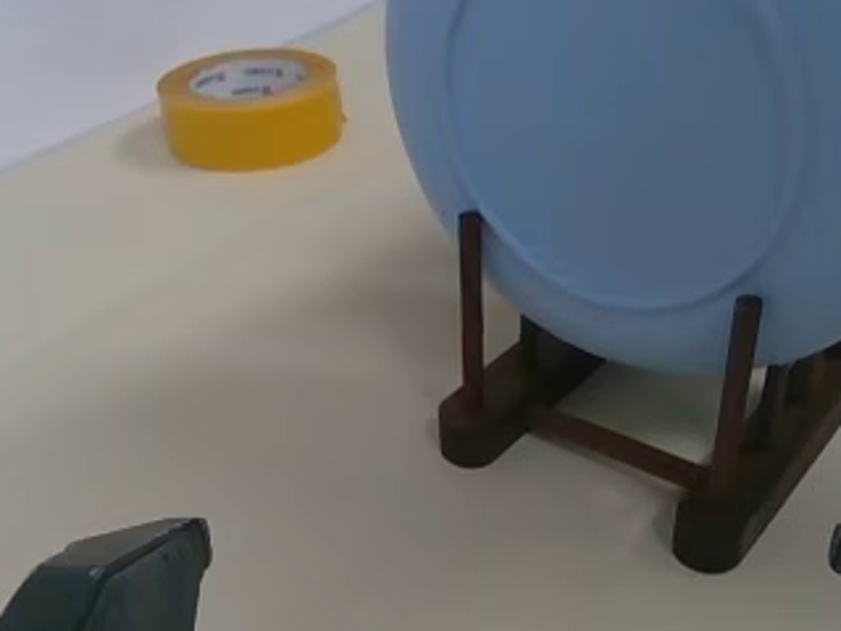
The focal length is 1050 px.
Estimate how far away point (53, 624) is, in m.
0.07
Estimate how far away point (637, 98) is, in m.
0.26
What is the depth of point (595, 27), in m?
0.25
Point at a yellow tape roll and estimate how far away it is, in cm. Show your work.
Location: (250, 106)
Edges: (162, 117), (340, 104)
Size in the image = sqrt((340 - 162)^2 + (117 - 104)^2) = 178 px
Real size: about 9.6 cm
Depth = focal length * real size / size in the image = 1050 * 9.6 / 178 = 56.6 cm
